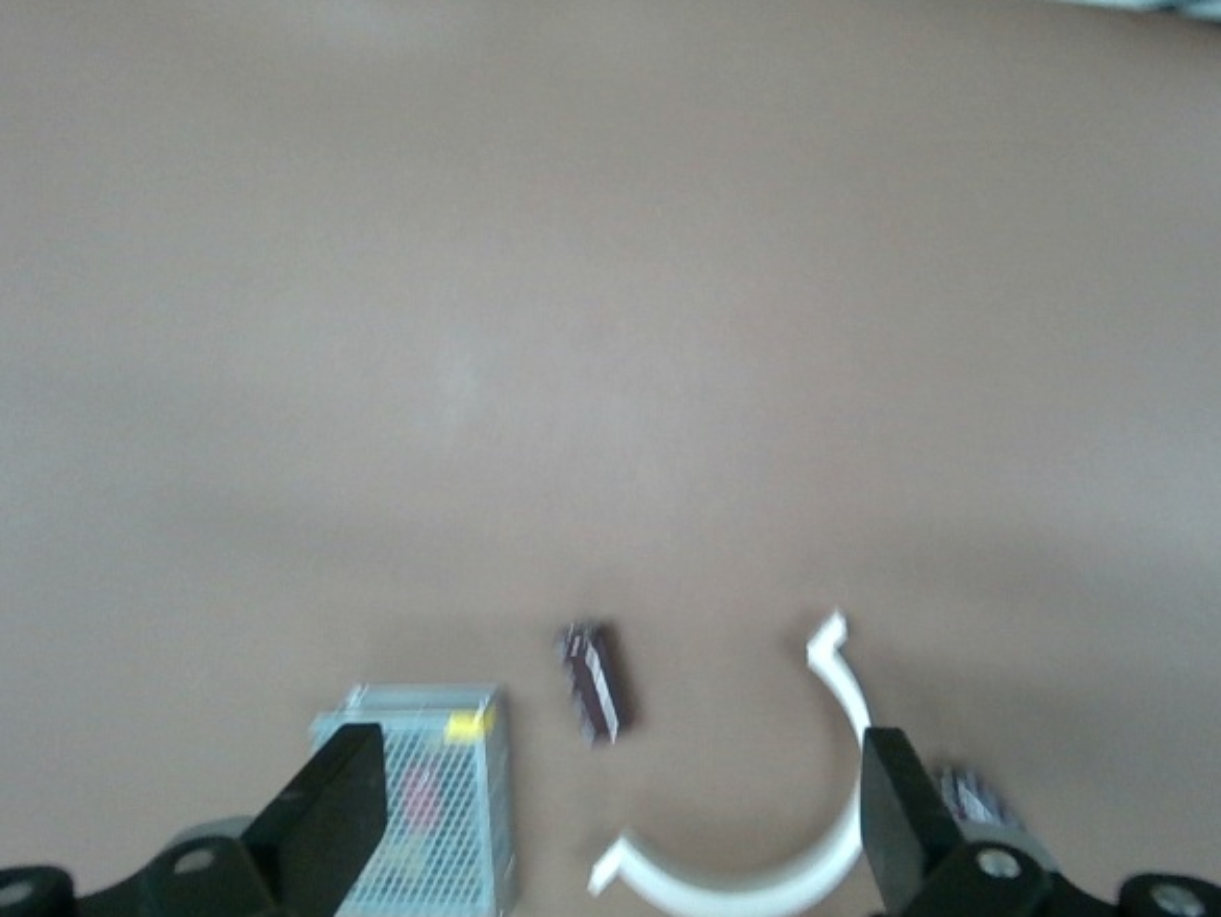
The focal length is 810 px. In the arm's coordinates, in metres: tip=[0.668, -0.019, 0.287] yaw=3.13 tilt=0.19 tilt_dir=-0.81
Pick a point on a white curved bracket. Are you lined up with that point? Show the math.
White curved bracket: pixel (776, 895)
Where the gripper would land: (726, 600)
Offset right in the image ~ 0.024 m
Offset up in the image ~ -0.155 m
Image right, in the arm's axes = (cos(yaw), sin(yaw)) = (cos(3.13), sin(3.13)) = (-1.000, 0.012)
Image up, in the arm's axes = (-sin(yaw), cos(yaw)) = (-0.012, -1.000)
Move = offset right * image right + offset up * image up = 0.024 * (-1.000, 0.012) + (-0.155) * (-0.012, -1.000) = (-0.022, 0.155) m
Target = tip + move = (0.668, -0.019) + (-0.022, 0.155) = (0.646, 0.136) m
Length of the move = sqrt((-0.022)**2 + 0.155**2) = 0.157 m
Lined up (within 0.02 m)? 0.157 >= 0.02, so no
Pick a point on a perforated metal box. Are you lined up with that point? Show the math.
Perforated metal box: pixel (438, 874)
Where the gripper would land: (726, 600)
Offset right in the image ~ -0.159 m
Offset up in the image ~ -0.146 m
Image right, in the arm's axes = (cos(yaw), sin(yaw)) = (cos(3.13), sin(3.13)) = (-1.000, 0.012)
Image up, in the arm's axes = (-sin(yaw), cos(yaw)) = (-0.012, -1.000)
Move = offset right * image right + offset up * image up = -0.159 * (-1.000, 0.012) + (-0.146) * (-0.012, -1.000) = (0.161, 0.144) m
Target = tip + move = (0.668, -0.019) + (0.161, 0.144) = (0.829, 0.125) m
Length of the move = sqrt(0.161**2 + 0.144**2) = 0.216 m
Lined up (within 0.02 m)? 0.216 >= 0.02, so no
